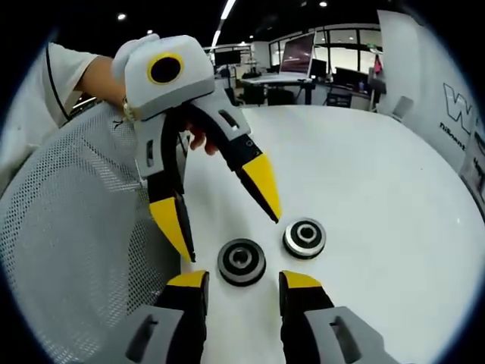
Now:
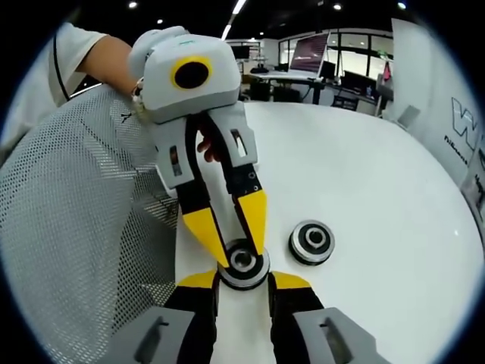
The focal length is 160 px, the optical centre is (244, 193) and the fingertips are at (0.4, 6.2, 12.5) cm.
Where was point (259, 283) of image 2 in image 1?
[257, 278]
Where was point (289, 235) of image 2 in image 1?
[282, 232]
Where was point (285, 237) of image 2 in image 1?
[278, 235]
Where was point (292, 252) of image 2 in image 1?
[286, 247]
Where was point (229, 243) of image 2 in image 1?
[229, 243]
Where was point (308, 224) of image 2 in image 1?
[300, 221]
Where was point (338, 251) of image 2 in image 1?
[331, 245]
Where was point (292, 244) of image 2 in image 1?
[285, 240]
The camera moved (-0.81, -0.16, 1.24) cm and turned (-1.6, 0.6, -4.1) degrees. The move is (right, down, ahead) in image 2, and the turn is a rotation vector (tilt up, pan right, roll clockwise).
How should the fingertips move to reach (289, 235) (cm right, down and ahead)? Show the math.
Same point in image 1: (282, 232)
Lens distortion: small
Corrected for the turn = (282, 232) rotated by (1.6, -0.6, 4.1) degrees = (277, 230)
Shift in x = 277 - 289 = -12 px
Pixels from centre = 277 - 244 = 33 px
Depth = (focal length × move right - pixels from centre × move ahead) / shift = (160 × (-0.81) - 33 × 1.24) / (-12) = (-129.6 - 40.92) / (-12) = -170.52 / (-12) = 14.2 cm
Right of the camera ≈ 4.2 cm
Down from the camera ≈ 3.9 cm
Offset = (right, down, depth) - fingertips = (4.2, 3.9, 14.2) - (0.4, 6.2, 12.5) = (3.8, -2.3, 1.7) cm
Would the fingertips close on that exact spot? no
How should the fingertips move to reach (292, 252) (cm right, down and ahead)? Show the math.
Same point in image 1: (286, 247)
Lens distortion: too large to triangulate
Depth by eye ≈ 13.1 cm
Right of the camera ≈ 4.2 cm
Down from the camera ≈ 5.2 cm
Offset = (right, down, depth) - fingertips = (4.2, 5.2, 13.1) - (0.4, 6.2, 12.5) = (3.8, -1.0, 0.6) cm
Would the fingertips close on that exact spot? maybe
